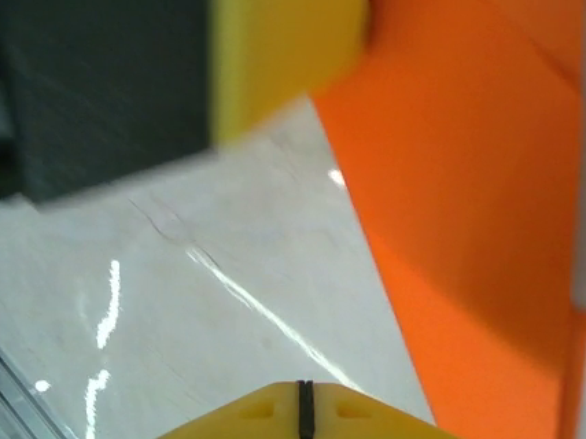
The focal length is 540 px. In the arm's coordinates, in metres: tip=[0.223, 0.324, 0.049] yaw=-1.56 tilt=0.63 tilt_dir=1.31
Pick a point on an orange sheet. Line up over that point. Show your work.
Orange sheet: at (453, 125)
Spot straight below the gripper: (411, 316)
Error right in the image ≈ 0.007 m
Error up in the image ≈ 0.045 m
Image right, in the arm's axes = (cos(yaw), sin(yaw)) = (cos(-1.56), sin(-1.56)) = (0.011, -1.000)
Image up, in the arm's axes = (-sin(yaw), cos(yaw)) = (1.000, 0.011)
Move = error right × image right + error up × image up = 0.007 × (0.011, -1.000) + 0.045 × (1.000, 0.011) = (0.045, -0.007) m
New position = tip + move = (0.223, 0.324) + (0.045, -0.007) = (0.268, 0.317) m
Length of the move = √(0.045² + (-0.007)²) = 0.046 m
Lined up to begin with (within 0.02 m)? 0.046 ≥ 0.02, so no
